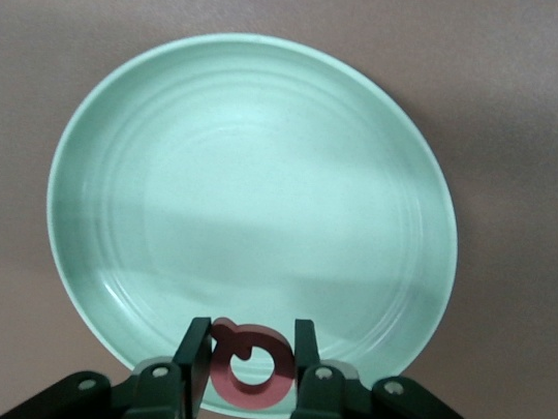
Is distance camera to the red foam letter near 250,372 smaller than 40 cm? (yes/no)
yes
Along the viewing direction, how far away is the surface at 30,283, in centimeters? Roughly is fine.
~25 cm
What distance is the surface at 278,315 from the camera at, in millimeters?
~228 mm
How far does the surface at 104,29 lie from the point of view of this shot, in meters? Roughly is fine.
~0.19 m
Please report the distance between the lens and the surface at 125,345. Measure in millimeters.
~230 mm
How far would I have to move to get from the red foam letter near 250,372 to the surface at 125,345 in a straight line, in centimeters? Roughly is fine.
~7 cm
